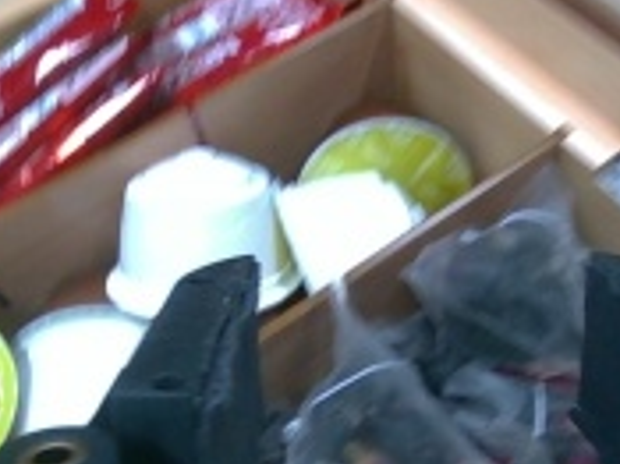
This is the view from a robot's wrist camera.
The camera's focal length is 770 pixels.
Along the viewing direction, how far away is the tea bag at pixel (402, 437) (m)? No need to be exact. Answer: 0.16 meters
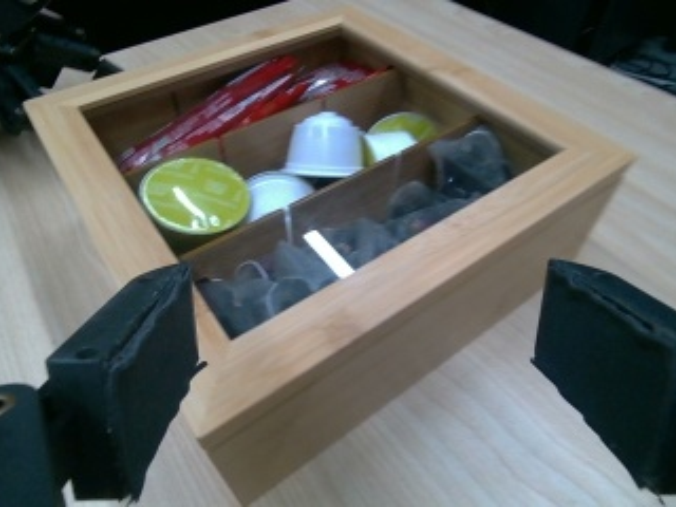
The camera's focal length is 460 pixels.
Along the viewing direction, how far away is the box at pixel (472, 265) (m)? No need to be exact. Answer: 0.18 meters
